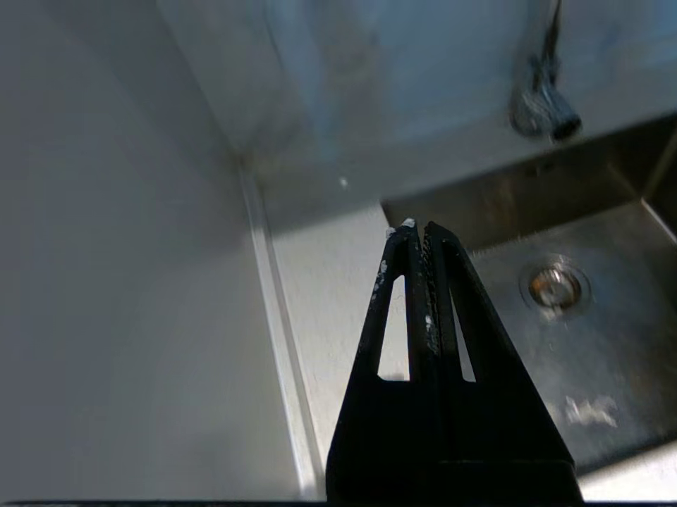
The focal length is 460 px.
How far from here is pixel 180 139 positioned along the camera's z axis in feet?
1.42

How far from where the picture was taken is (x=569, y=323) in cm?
70.2

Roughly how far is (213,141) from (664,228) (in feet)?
2.40

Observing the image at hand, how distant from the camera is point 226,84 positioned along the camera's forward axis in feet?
1.86

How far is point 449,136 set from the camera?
66.4 centimetres

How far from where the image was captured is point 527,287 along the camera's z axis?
750 mm

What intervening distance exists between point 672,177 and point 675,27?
0.23 metres

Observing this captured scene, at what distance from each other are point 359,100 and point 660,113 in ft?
1.49

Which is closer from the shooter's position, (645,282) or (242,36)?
(242,36)

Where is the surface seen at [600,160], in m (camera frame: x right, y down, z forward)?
(0.405, -0.145, 0.667)

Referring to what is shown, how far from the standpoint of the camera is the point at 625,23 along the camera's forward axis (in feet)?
2.00

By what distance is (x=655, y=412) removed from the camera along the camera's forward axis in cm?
59.8

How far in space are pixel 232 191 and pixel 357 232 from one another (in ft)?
0.54

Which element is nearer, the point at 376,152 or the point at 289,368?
the point at 289,368

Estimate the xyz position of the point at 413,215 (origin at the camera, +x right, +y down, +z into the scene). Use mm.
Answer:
(112, -56, 667)

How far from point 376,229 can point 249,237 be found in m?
0.16

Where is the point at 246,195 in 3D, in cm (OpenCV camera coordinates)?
(-11.9, -7.6, 61.2)

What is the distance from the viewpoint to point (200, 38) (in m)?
0.52

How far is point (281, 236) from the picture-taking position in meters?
0.61

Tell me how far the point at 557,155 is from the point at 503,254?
209mm

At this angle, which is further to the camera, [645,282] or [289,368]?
[645,282]
